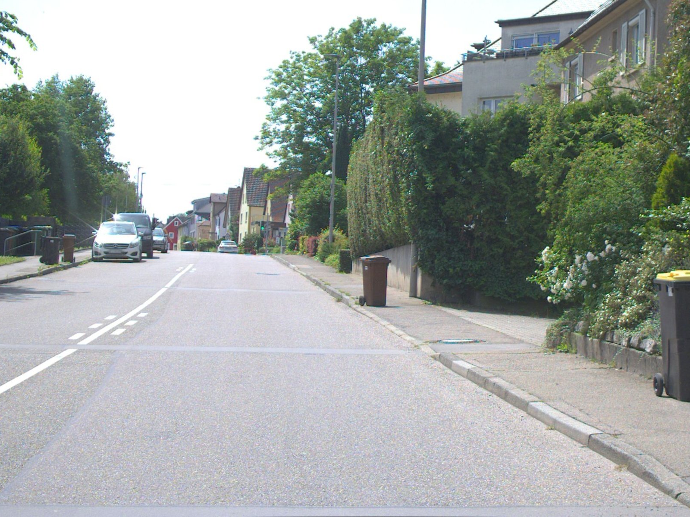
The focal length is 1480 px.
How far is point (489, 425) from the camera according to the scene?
11774 mm

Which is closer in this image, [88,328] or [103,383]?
[103,383]

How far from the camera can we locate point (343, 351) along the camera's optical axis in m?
18.7

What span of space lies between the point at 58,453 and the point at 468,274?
65.7ft

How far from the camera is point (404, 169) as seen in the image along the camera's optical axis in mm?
31066

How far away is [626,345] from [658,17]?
73.6 feet

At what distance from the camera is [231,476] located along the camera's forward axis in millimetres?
9223

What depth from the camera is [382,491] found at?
28.7ft

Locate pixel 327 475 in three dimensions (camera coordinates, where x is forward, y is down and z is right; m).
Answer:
(9.30, 1.35, -0.11)

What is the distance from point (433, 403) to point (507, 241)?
16886 mm

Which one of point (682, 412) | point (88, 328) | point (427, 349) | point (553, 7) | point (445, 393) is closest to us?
point (682, 412)

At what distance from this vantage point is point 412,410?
1273 cm

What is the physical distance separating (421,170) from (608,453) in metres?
20.0

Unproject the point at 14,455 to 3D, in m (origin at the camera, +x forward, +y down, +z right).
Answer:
(9.99, 1.32, -2.22)

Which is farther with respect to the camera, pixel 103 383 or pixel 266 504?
pixel 103 383

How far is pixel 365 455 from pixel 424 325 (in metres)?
13.1

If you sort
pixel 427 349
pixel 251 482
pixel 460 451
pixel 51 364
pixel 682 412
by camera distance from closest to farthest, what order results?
pixel 251 482
pixel 460 451
pixel 682 412
pixel 51 364
pixel 427 349

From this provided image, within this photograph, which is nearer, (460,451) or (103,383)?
(460,451)

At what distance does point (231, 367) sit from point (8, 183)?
4274cm

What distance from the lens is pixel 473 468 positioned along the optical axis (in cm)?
968

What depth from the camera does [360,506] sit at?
27.1 ft

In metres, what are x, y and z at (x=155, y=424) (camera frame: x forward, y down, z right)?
(11.63, 1.29, -1.49)

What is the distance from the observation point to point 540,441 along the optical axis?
10.9m
